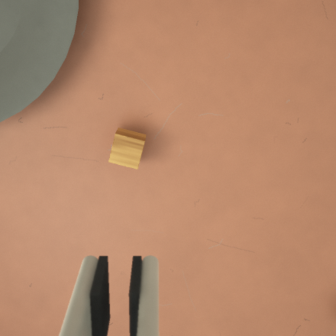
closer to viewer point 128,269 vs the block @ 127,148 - The block @ 127,148.
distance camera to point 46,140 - 14.4 inches.
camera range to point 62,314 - 16.3 inches.
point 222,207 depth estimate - 15.1 inches.
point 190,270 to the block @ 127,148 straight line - 5.2 inches.
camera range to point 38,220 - 15.2 inches.
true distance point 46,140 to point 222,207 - 6.2 inches.
